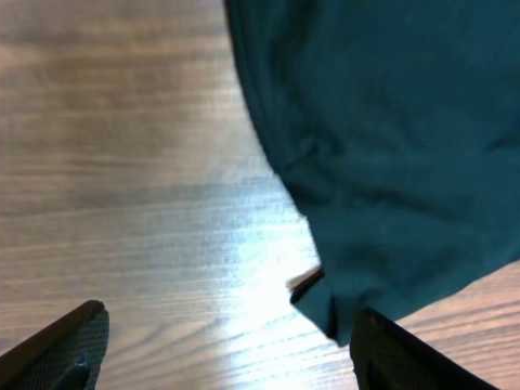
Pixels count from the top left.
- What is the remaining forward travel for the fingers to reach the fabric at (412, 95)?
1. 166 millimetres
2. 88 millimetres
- 2.
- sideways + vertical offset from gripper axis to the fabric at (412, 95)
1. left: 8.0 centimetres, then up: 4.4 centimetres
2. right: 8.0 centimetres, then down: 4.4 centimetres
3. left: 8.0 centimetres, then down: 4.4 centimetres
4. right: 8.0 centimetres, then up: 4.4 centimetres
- 4.
